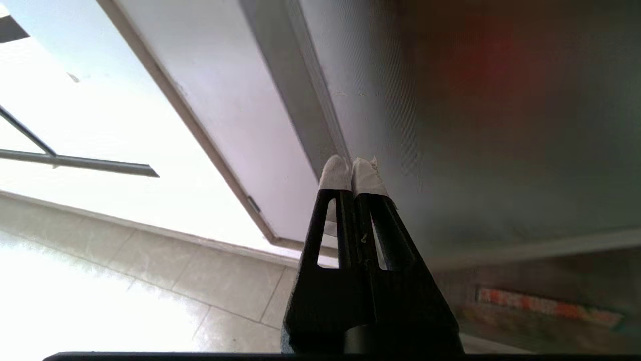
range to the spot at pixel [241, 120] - 96.8 cm
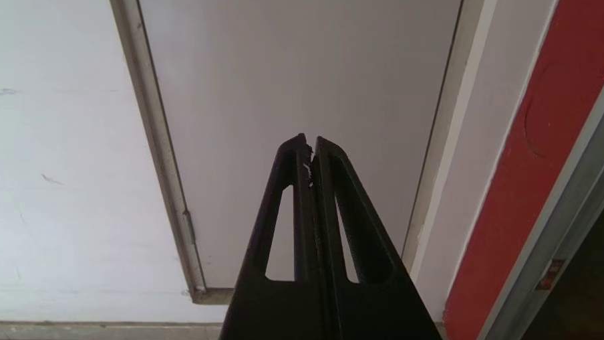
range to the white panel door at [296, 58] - 73.4 cm
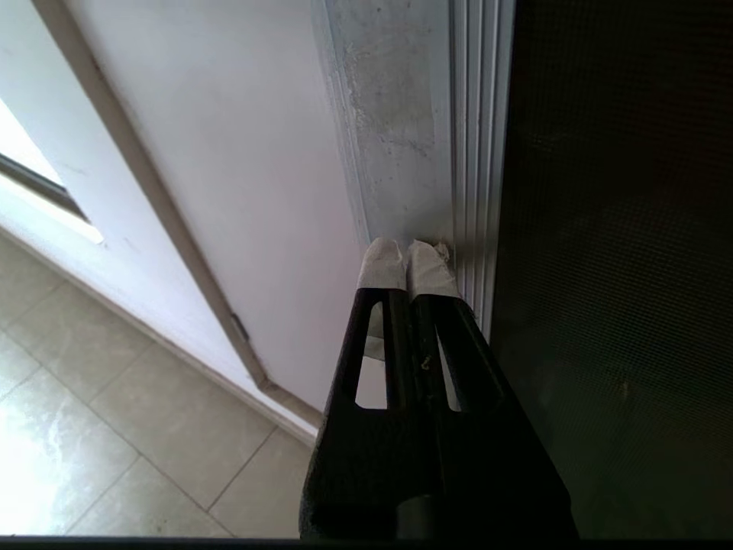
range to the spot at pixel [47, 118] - 87.0 cm
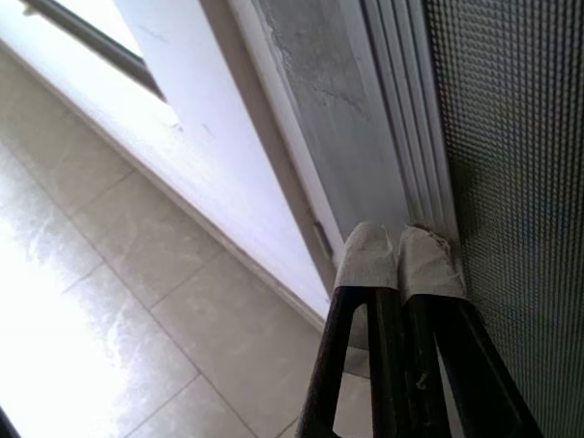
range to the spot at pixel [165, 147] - 171.3 cm
